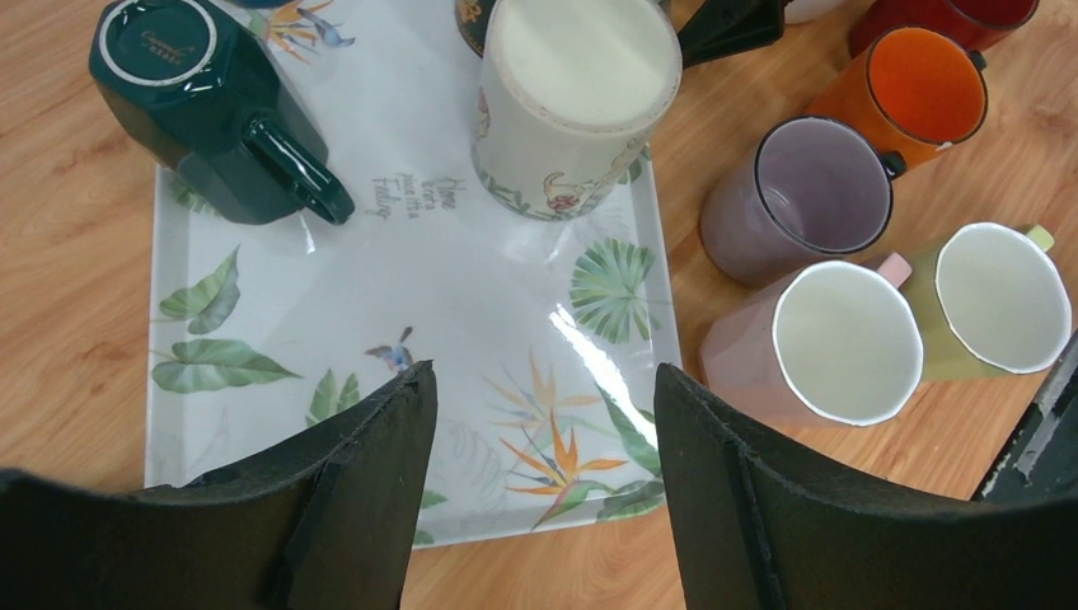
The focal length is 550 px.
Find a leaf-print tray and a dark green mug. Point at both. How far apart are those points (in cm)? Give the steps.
Leaf-print tray: at (301, 305), depth ≈ 33.1 cm
Dark green mug: at (192, 85), depth ≈ 23.5 cm
Offset in the image plane ≈ 9.4 cm
Depth offset = 33.1 - 23.5 = 9.6 cm
Total distance = √(offset in the image plane² + depth offset²) = √(9.4² + 9.6²) = 13.4 cm
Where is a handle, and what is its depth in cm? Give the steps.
Location: (312, 184)
Edges: (249, 122), (346, 220)
Size in the image = √((346 - 249)² + (220 - 122)²) = 138 px
Physical size ≈ 6.8 cm
Depth = focal length × physical size / size in the image = 550 × 6.8 / 138 = 27.1 cm
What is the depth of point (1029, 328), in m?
0.297
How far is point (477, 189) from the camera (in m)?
0.365
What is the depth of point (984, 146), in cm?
45.8
